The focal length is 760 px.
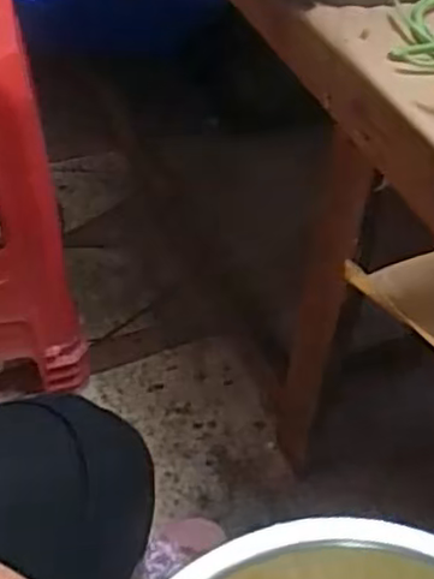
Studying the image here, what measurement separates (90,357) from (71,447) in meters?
0.711

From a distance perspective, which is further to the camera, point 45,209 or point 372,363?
point 372,363

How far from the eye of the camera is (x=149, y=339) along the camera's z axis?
131.9cm

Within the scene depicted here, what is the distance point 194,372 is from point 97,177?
52.9 centimetres

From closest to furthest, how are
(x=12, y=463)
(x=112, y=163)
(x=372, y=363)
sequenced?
(x=12, y=463) → (x=372, y=363) → (x=112, y=163)

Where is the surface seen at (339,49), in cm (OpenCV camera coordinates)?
(11.7, -23.0, 69.9)

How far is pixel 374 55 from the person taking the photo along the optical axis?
0.685 meters

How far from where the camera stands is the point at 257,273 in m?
1.360

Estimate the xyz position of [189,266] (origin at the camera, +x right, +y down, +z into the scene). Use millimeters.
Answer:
(-49, -44, 1393)

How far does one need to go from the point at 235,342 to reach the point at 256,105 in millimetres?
586

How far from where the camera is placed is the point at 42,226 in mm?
1005

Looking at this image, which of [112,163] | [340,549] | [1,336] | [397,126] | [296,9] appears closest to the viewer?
[340,549]

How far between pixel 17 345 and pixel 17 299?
0.092 meters

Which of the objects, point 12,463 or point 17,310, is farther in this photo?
point 17,310

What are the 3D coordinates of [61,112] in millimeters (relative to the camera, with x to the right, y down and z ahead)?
(-350, -402, 1716)

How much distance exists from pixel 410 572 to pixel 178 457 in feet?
2.289

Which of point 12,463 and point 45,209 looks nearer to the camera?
point 12,463

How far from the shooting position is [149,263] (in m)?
1.408

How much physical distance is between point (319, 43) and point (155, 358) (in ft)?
2.312

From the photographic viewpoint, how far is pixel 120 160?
1597 millimetres

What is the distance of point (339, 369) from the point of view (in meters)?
1.236

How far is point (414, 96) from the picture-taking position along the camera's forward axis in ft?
2.136

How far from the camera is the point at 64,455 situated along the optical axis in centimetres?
59.8
